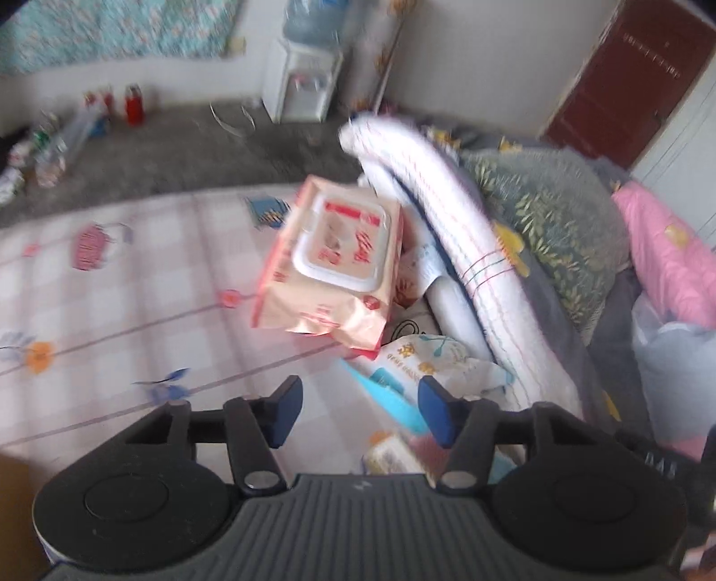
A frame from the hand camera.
When the spot at (370, 295) and the spot at (472, 111) are compared by camera distance, the farther is the spot at (472, 111).
When the spot at (473, 319) and the spot at (87, 183) are compared by camera distance, the farther is the spot at (87, 183).
When the spot at (152, 97) and the checked bed sheet at (134, 286) are compared by camera distance, the farther is the spot at (152, 97).
When the spot at (513, 50) and the spot at (241, 277) are compared by camera distance, the farther is the spot at (513, 50).
